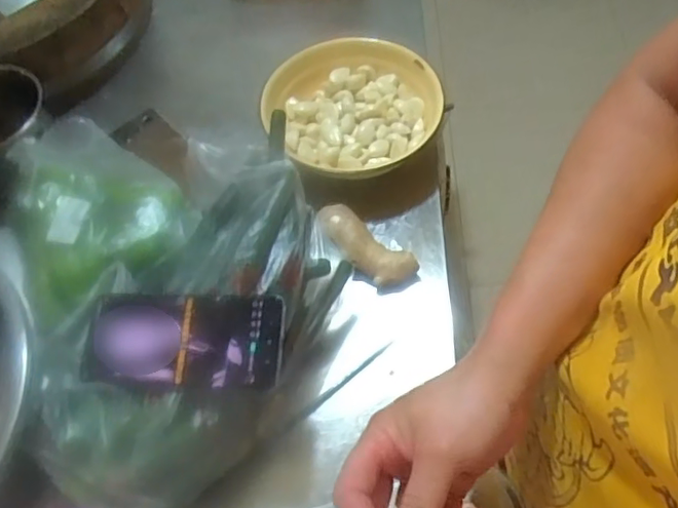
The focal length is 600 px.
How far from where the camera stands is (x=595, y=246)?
350 mm

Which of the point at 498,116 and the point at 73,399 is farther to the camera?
the point at 498,116

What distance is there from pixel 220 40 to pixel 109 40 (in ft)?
0.593

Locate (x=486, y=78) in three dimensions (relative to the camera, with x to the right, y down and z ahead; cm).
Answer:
(47.7, -56.9, 188.1)

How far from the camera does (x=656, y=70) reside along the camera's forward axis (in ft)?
1.108

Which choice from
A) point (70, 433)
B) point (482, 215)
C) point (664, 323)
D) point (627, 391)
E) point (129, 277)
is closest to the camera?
point (664, 323)

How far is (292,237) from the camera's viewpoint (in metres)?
0.532

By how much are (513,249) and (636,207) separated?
122.1 centimetres

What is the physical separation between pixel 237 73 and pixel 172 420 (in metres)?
0.631

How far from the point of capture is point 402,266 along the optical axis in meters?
0.618

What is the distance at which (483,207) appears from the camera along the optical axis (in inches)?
60.91

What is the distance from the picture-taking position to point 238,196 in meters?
0.535

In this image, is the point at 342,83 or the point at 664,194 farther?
the point at 342,83

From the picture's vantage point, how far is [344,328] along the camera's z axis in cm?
61.7

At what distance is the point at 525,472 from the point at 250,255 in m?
0.271

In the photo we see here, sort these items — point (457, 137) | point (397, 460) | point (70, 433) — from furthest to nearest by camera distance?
point (457, 137)
point (70, 433)
point (397, 460)

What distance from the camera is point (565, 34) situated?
1.952 m

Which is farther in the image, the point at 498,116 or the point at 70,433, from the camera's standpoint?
the point at 498,116

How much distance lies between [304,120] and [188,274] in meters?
0.276

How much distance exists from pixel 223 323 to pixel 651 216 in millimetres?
318

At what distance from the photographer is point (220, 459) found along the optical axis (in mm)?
485

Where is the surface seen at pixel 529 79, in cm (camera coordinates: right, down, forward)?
(63.0, -57.9, 191.8)

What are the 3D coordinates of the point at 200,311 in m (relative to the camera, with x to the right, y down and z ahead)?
(-0.110, 0.045, 0.488)
